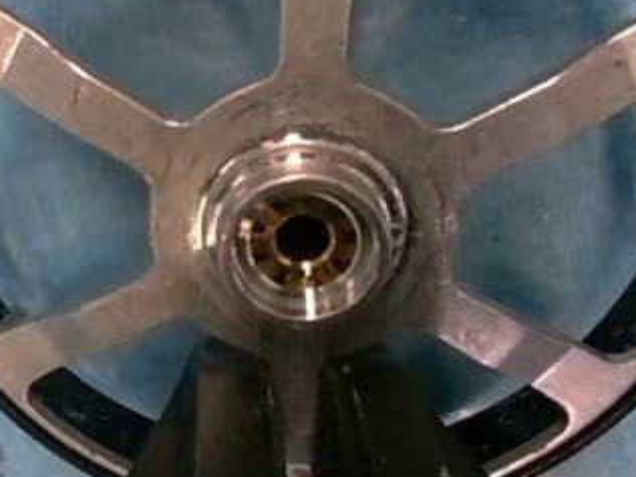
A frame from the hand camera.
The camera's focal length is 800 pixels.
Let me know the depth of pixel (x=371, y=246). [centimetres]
Its depth is about 8.7 cm.
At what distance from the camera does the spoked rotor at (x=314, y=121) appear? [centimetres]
Roughly 8.3 cm from the viewpoint.
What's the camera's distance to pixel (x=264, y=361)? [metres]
Estimated at 0.088 m.
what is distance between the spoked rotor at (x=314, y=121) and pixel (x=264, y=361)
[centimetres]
Around 2.7 cm, point to point.
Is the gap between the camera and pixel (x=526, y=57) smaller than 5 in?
Yes.
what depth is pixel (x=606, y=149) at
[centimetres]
It's about 10.2 cm away.
